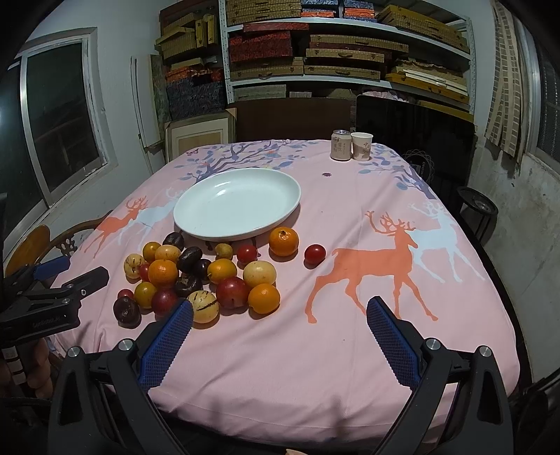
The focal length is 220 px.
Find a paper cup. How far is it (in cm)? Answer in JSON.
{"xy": [360, 139], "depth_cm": 58.3}
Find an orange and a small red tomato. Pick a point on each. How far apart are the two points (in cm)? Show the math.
Orange: at (263, 299), depth: about 23.9 cm
Small red tomato: at (315, 253), depth: about 29.9 cm
Gap in the image plane: about 8.4 cm
Depth gap = 29.9 - 23.9 = 6.0 cm
Total distance = sqrt(gap in the image plane^2 + depth gap^2) = sqrt(8.4^2 + 6.0^2) = 10.3 cm
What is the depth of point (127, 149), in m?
1.21
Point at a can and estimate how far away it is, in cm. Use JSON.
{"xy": [341, 139], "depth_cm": 58.8}
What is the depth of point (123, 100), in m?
1.01
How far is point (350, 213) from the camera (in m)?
0.40
